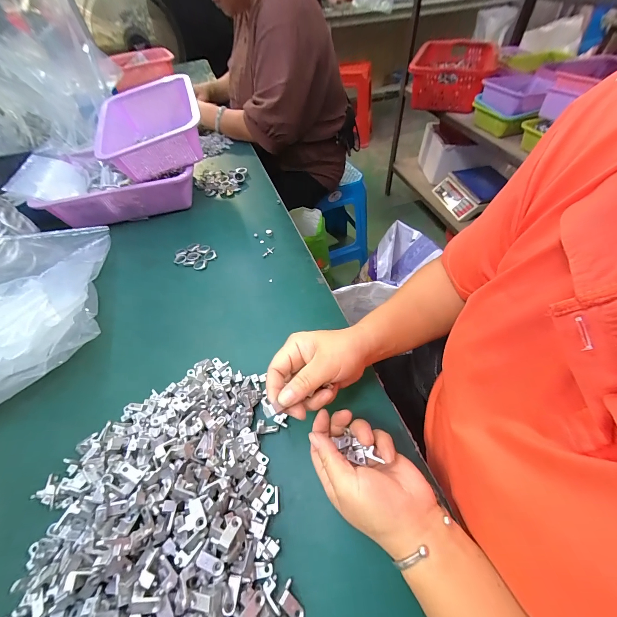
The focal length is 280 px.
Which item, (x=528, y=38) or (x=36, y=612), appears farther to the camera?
(x=528, y=38)

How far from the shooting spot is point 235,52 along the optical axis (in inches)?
30.00

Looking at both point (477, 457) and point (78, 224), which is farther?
point (78, 224)

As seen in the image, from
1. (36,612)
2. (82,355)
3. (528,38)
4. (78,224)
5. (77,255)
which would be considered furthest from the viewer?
(528,38)

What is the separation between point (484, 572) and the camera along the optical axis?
7.75 inches

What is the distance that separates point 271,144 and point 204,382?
2.207ft

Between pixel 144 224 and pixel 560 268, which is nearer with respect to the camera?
pixel 560 268

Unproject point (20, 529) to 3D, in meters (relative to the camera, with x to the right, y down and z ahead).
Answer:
(-0.287, 0.220, 0.277)

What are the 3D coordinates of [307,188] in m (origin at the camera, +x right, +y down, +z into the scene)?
(-0.002, -0.422, 0.980)

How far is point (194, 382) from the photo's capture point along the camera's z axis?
0.327m

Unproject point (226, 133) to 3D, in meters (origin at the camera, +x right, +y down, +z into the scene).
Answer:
(-0.232, -0.494, 0.789)

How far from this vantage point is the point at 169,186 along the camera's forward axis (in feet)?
1.784

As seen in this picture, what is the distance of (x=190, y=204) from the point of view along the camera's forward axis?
0.587 m

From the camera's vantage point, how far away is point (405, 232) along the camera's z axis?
0.824 metres

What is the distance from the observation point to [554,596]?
157 millimetres

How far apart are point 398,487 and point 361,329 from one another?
0.141m

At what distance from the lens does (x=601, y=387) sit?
0.145 metres

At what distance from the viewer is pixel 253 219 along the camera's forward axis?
56.0 cm

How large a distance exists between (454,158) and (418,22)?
0.607 metres

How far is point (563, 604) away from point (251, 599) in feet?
0.684

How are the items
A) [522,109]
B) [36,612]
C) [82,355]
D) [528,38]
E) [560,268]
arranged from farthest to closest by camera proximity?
[528,38] → [522,109] → [82,355] → [36,612] → [560,268]

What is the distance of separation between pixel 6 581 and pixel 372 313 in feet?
1.410

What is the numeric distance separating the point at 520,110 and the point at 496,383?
1070 millimetres
